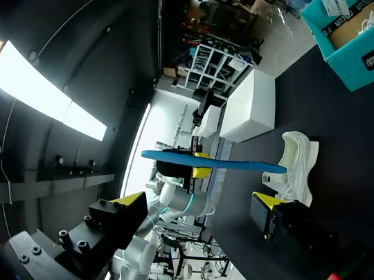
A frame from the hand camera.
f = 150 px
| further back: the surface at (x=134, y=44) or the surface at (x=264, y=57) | surface at (x=134, y=44) |
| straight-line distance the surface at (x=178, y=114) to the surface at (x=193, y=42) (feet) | 8.9 |
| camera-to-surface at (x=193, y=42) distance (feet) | 9.3 |
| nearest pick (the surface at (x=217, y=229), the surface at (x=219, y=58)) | surface at (x=217, y=229) |
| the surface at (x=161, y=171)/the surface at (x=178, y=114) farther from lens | surface at (x=178, y=114) |
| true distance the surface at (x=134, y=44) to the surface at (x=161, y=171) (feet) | 14.3 |
